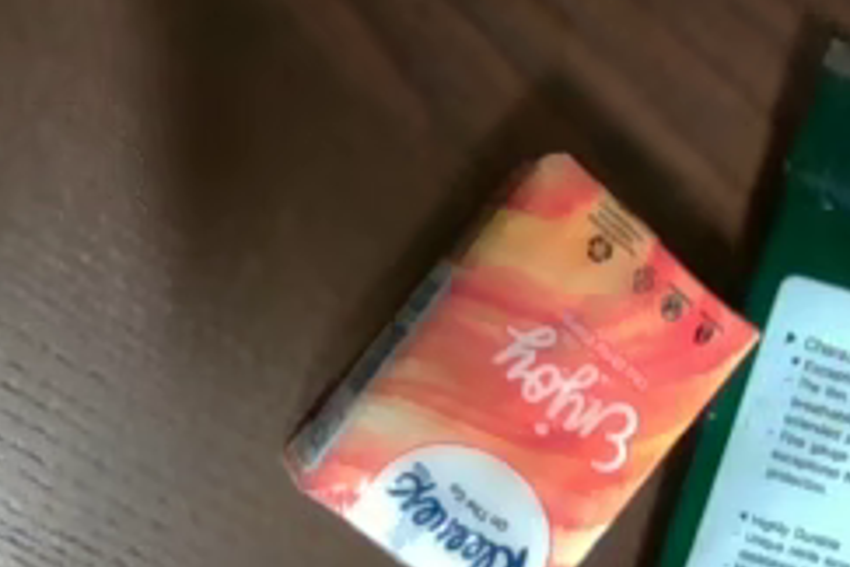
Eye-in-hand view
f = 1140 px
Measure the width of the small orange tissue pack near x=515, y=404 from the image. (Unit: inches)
About 2.9 inches.

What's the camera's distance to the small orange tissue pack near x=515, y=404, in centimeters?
About 20.2 centimeters.

